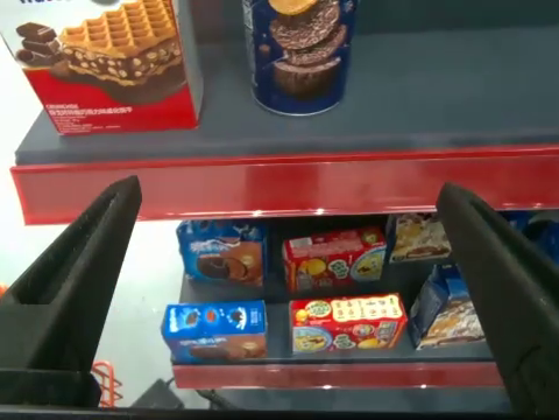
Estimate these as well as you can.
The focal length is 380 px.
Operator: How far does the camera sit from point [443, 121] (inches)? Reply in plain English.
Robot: The distance between the lens and point [443, 121] is 9.8 in.
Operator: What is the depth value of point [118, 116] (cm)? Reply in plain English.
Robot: The camera sees point [118, 116] at a depth of 24.5 cm.
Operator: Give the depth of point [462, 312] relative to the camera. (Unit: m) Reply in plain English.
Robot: The camera sees point [462, 312] at a depth of 0.476 m.
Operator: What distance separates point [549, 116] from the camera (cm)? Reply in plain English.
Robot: Point [549, 116] appears at a camera distance of 25.0 cm.
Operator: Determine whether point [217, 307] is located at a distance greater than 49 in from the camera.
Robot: no
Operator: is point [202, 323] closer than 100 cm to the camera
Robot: yes
